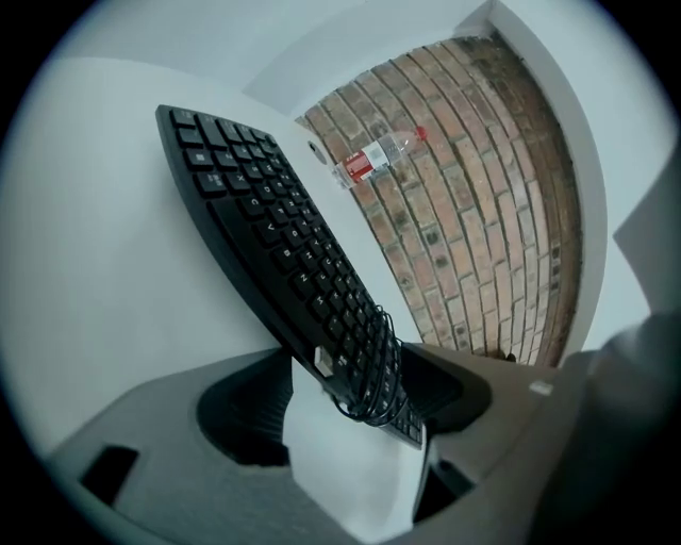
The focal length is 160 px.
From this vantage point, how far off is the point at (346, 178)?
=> 34.2 cm
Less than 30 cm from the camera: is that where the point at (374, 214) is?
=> no
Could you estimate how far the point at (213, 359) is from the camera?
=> 7.5 cm
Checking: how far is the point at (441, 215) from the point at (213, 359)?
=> 51.4 cm
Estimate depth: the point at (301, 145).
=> 27.4 cm
